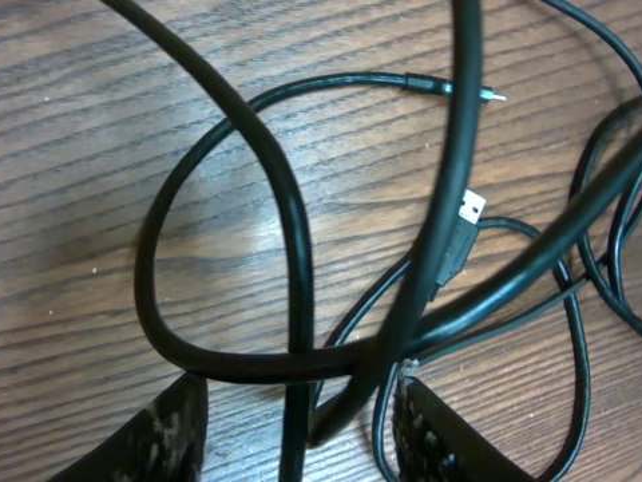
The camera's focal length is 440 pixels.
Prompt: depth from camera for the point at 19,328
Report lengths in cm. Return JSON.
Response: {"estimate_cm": 13.9}

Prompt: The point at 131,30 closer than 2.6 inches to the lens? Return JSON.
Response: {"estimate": false}

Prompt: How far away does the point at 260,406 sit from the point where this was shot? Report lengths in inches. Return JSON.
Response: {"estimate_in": 6.4}

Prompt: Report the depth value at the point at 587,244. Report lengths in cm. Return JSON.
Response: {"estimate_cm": 20.2}

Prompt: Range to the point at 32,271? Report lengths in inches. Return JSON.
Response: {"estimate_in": 5.5}

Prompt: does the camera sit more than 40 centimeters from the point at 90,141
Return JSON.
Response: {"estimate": false}

